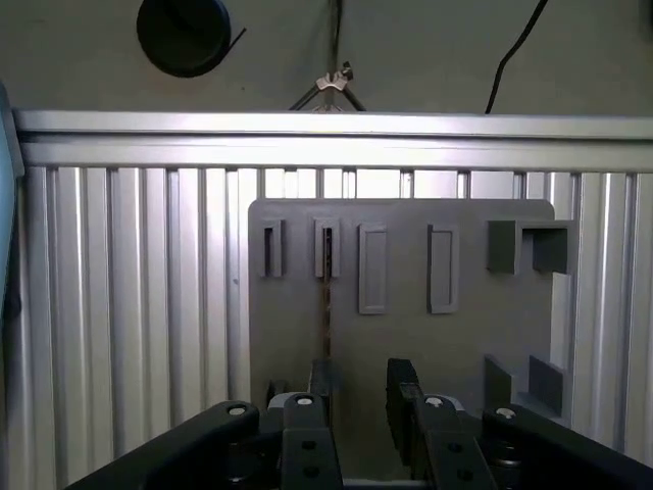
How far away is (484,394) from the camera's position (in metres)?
0.27

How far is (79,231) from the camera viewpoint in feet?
0.88

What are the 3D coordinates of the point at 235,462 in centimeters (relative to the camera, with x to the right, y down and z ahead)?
(-2.3, 5.4, 10.2)

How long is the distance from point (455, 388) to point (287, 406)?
0.20 metres

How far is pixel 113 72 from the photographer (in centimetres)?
104.6

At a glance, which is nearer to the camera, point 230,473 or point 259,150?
point 230,473

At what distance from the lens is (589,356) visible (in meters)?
0.28

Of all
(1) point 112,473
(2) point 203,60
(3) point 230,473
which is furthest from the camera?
(2) point 203,60

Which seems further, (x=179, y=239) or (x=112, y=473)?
(x=179, y=239)

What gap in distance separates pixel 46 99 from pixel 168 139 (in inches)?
41.49

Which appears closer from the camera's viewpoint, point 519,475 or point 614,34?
point 519,475

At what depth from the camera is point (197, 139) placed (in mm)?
271

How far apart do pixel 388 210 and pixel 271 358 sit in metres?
0.12

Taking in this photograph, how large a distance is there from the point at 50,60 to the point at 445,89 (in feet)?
3.41

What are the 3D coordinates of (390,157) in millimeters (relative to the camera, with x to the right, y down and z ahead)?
(43, -62, 273)

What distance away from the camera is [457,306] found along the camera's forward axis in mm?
264

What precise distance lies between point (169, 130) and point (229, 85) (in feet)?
2.86

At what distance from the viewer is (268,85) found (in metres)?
1.05

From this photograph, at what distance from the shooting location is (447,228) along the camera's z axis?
0.26 m

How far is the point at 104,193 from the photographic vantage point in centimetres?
26.8

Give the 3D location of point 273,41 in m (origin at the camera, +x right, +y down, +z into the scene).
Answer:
(-0.139, -0.542, 1.046)

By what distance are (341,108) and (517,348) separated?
694 millimetres

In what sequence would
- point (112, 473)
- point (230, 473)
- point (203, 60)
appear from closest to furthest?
point (112, 473), point (230, 473), point (203, 60)
